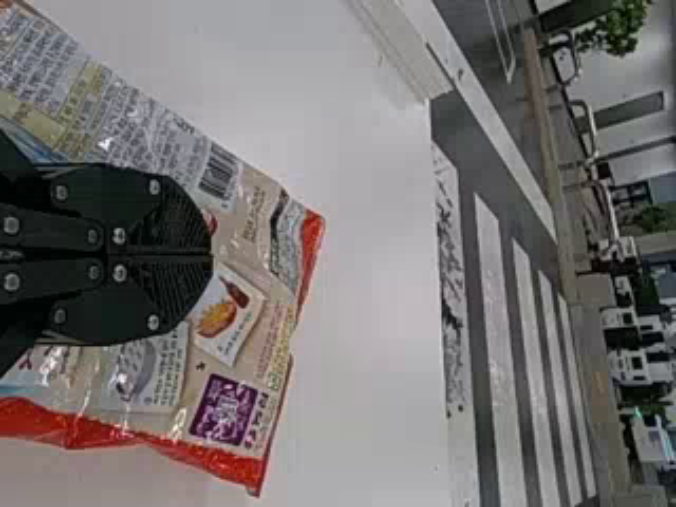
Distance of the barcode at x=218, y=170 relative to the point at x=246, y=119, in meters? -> 0.066 meters
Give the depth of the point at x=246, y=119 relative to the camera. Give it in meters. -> 0.329 meters
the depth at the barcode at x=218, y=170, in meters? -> 0.281 meters
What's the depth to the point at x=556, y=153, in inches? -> 260.4 inches
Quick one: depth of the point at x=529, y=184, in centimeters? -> 526.0 centimeters
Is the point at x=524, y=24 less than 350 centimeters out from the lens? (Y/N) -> N
